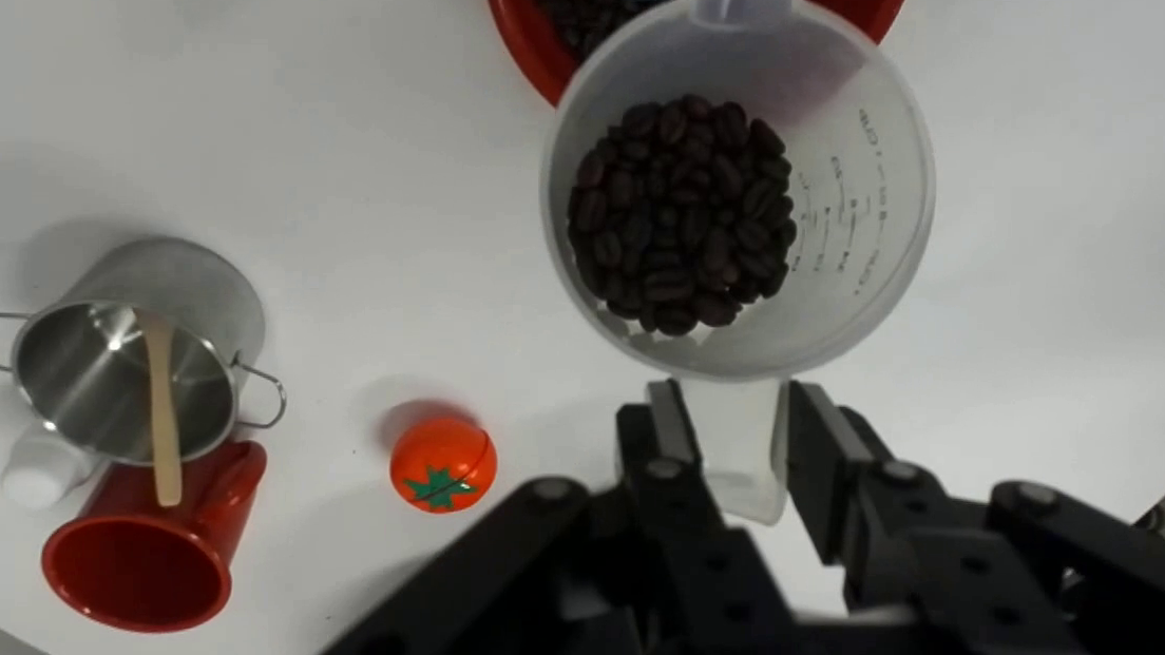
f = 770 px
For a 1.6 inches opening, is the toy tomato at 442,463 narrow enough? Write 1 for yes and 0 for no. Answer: 0
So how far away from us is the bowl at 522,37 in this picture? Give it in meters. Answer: 0.286 meters
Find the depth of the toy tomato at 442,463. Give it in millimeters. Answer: 437 millimeters
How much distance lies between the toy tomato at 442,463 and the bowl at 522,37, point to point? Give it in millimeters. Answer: 242 millimeters
